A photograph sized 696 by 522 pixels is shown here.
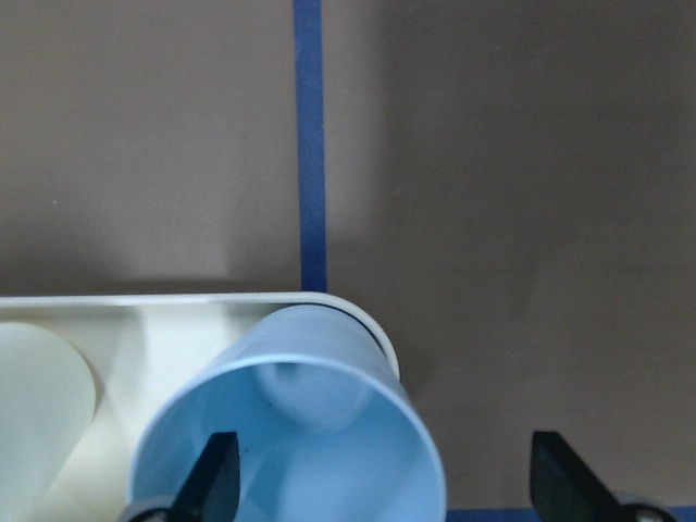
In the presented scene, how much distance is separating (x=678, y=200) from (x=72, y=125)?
9.08 inches

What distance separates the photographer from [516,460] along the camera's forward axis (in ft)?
0.70

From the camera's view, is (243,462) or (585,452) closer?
(243,462)

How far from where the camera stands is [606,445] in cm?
21.3

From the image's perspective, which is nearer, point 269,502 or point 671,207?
point 269,502

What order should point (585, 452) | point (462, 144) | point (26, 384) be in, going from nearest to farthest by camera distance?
point (26, 384), point (462, 144), point (585, 452)

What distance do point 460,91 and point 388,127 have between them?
29 millimetres

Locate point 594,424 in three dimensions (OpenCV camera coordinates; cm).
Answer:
(10.2, 6.8, 21.1)

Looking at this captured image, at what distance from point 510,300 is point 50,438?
0.17 meters

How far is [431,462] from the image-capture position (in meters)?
0.13

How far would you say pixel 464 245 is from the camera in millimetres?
196

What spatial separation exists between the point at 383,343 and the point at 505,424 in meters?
0.07

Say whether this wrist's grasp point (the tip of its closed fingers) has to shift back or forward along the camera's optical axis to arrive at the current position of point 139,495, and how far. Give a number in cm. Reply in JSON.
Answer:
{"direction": "back", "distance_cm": 3.6}

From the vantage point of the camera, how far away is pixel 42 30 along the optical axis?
0.18 metres

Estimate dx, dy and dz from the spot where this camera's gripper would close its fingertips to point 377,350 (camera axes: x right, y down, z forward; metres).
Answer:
(-0.003, -0.027, 0.016)

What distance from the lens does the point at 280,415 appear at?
20.4 cm

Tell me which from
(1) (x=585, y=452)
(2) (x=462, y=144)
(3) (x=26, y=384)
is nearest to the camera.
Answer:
(3) (x=26, y=384)

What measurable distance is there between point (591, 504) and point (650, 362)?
4.64 inches

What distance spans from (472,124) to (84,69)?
0.470ft

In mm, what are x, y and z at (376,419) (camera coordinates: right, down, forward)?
(10, 59, 191)

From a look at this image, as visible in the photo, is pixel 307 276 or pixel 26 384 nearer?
pixel 26 384

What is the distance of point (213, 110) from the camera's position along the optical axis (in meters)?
0.19

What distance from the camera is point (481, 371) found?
20.6 cm

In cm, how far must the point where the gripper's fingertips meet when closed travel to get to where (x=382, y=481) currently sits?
1.6

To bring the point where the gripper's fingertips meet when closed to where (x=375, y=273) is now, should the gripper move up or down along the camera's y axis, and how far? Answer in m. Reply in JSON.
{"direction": "up", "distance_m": 0.053}

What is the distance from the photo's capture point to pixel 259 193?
19.2 cm

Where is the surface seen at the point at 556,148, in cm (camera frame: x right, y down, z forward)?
(7.7, -4.3, 18.9)
